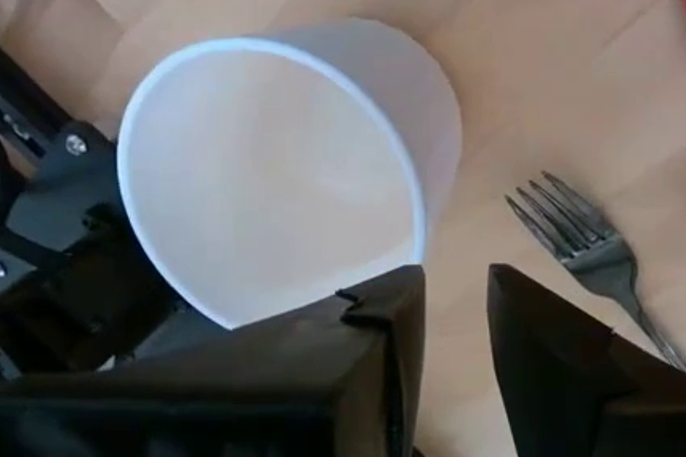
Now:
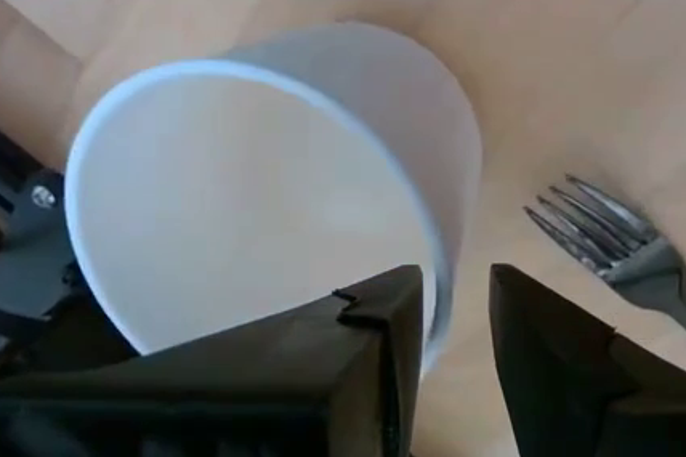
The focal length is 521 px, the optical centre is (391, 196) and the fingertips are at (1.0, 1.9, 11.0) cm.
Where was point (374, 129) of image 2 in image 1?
[388, 115]
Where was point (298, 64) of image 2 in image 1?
[330, 52]
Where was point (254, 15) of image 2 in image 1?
[287, 4]
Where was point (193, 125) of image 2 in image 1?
[236, 95]
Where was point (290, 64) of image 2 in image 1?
[323, 51]
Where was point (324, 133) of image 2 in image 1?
[337, 114]
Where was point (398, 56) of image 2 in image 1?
[410, 55]
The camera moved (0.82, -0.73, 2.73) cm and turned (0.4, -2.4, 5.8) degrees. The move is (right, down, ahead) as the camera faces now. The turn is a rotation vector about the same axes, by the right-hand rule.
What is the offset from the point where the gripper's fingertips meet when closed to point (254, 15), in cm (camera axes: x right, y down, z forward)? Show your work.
Same point in image 1: (287, 4)
Lens distortion: small
Without the rotation = (287, 4) rotated by (-0.4, 2.4, -5.8) degrees = (291, 20)
Shift in x = 291 - 254 = 37 px
Pixels from centre = 291 - 391 = -100 px
Depth = (focal length * move right - pixels from centre * move ahead) / shift = (521 * 0.82 - (-100) * 2.73) / 37 = (427.22 - (-273)) / 37 = 700.22 / 37 = 18.9 cm
Right of the camera = (x - centre x) * depth / focal length = (254 - 391) * 18.9 / 521 = -5.0 cm
Down from the camera = (y - centre y) * depth / focal length = (15 - 196) * 18.9 / 521 = -6.6 cm
Offset = (right, down, depth) - fingertips = (-5.0, -6.6, 18.9) - (1.0, 1.9, 11.0) = (-6.0, -8.5, 7.9) cm
Would closing now pinch that exact spot? no
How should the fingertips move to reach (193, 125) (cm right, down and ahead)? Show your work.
Same point in image 1: (236, 95)
Lens distortion: small
Without the rotation = (236, 95) rotated by (-0.4, 2.4, -5.8) degrees = (251, 115)
Shift in x = 251 - 193 = 58 px
Pixels from centre = 251 - 391 = -140 px
Depth = (focal length * move right - pixels from centre * move ahead) / shift = (521 * 0.82 - (-140) * 2.73) / 58 = (427.22 - (-382.2)) / 58 = 809.42 / 58 = 14.0 cm
Right of the camera = (x - centre x) * depth / focal length = (193 - 391) * 14.0 / 521 = -5.3 cm
Down from the camera = (y - centre y) * depth / focal length = (125 - 196) * 14.0 / 521 = -1.9 cm
Offset = (right, down, depth) - fingertips = (-5.3, -1.9, 14.0) - (1.0, 1.9, 11.0) = (-6.3, -3.8, 3.0) cm
Would closing now pinch that exact spot? no
